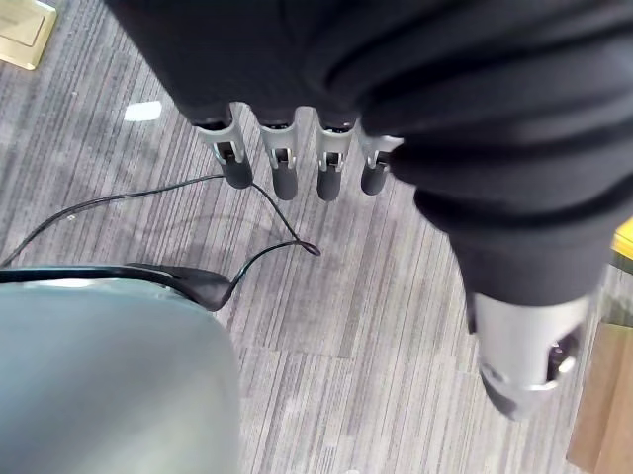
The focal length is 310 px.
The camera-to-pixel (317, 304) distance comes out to 0.666 m.
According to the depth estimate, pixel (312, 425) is 0.685 m from the camera.
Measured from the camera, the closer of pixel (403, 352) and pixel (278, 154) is pixel (278, 154).
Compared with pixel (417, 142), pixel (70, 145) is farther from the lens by 0.455 m.
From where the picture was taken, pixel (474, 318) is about 0.078 m away.
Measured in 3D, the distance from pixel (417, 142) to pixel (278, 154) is 0.106 m.
